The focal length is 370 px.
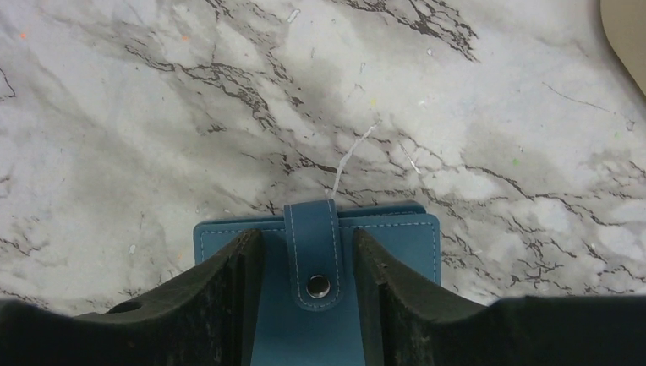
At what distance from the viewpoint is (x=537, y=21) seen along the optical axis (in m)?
0.157

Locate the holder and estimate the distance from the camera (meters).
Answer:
(305, 341), 0.156 meters

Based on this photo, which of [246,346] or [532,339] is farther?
[246,346]

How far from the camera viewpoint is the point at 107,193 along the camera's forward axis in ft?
0.520

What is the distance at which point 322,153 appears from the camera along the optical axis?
0.161 meters

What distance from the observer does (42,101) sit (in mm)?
150

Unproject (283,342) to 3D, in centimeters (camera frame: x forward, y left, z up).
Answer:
(15.6, 1.7, -6.9)

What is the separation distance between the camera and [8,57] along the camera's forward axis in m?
0.146

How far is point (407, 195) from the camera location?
0.547 feet

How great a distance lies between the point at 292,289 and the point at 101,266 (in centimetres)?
9.1

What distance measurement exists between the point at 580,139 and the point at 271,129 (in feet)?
0.458

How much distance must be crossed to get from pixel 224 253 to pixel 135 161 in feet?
0.245

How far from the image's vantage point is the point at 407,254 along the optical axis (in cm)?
15.4

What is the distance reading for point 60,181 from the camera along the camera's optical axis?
0.156 metres

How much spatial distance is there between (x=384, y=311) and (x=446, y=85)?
0.378 ft

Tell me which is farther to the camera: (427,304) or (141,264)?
(141,264)

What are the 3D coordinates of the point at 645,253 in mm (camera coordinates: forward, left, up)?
(179, -158, -34)

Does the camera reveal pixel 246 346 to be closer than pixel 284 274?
Yes
